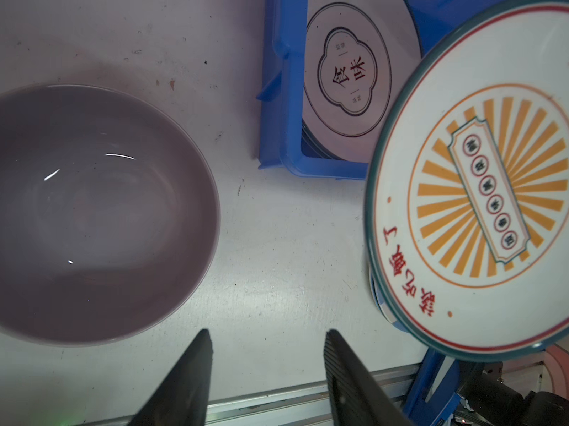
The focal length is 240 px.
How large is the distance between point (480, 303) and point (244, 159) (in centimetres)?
22.0

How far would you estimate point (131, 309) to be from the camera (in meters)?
0.172

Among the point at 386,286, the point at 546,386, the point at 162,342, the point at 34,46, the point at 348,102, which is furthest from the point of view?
the point at 546,386

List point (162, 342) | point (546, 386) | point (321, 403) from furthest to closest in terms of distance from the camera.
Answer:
point (546, 386) → point (321, 403) → point (162, 342)

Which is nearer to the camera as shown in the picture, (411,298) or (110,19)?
(411,298)

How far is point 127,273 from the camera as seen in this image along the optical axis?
0.657ft

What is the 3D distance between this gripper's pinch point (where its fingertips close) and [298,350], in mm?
233

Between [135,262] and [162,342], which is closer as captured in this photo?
[135,262]

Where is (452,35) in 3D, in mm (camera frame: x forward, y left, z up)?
(127, -85, 85)

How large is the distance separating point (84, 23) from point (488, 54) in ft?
0.926

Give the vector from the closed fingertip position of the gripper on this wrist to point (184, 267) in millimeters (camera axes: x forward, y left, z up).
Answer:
(96, 75, 8)

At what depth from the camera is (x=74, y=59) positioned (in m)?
0.178

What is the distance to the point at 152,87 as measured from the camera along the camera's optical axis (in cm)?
20.4

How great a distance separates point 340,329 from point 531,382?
59.1cm

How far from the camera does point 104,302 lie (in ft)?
0.574

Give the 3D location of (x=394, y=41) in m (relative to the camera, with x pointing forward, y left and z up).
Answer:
(0.304, -0.136, 0.199)

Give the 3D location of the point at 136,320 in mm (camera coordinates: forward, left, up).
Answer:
(164, 106, -71)

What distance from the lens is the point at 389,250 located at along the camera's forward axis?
0.145 m

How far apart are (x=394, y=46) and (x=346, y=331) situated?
349 millimetres

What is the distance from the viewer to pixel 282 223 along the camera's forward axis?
274 mm

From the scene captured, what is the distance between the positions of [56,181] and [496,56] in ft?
1.015

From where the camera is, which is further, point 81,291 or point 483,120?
point 81,291

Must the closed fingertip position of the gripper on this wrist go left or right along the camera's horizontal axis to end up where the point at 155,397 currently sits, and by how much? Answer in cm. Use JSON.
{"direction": "left", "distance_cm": 2.6}

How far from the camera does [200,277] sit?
173mm

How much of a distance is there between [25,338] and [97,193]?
0.105 metres

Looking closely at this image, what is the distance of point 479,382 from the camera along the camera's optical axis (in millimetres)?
402

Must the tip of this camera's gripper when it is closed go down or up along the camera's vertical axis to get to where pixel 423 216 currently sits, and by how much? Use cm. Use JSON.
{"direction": "up", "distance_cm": 4.7}
